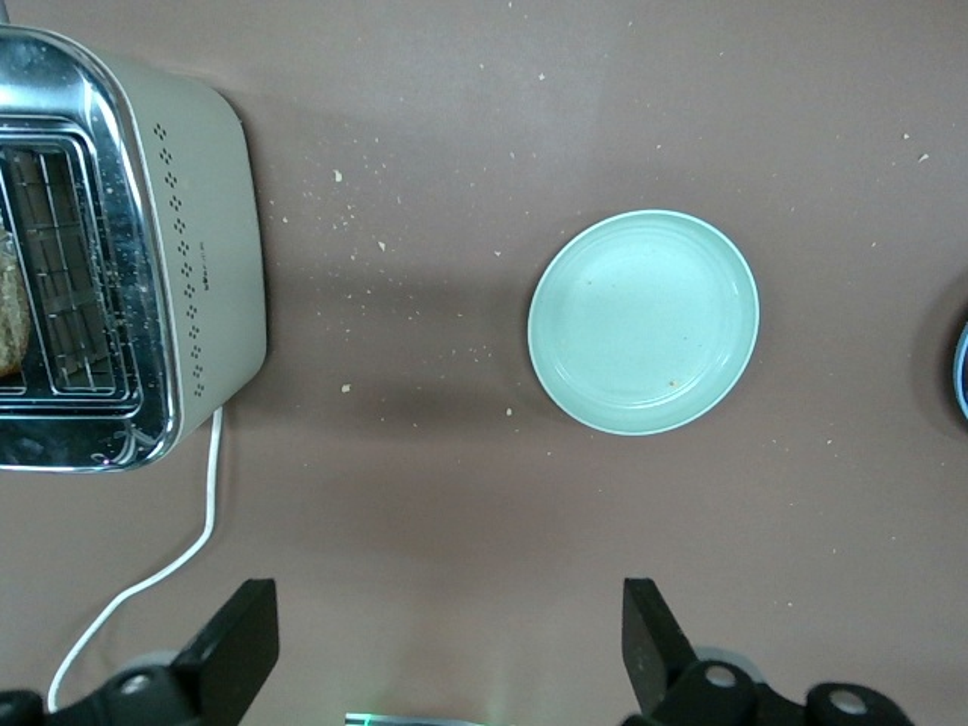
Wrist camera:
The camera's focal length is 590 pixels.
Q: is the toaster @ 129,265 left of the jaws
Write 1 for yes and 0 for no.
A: 1
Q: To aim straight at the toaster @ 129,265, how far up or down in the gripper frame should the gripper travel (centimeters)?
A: up 10.5
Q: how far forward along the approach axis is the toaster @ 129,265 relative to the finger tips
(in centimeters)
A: 16.5
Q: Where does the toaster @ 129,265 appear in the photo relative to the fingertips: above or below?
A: above
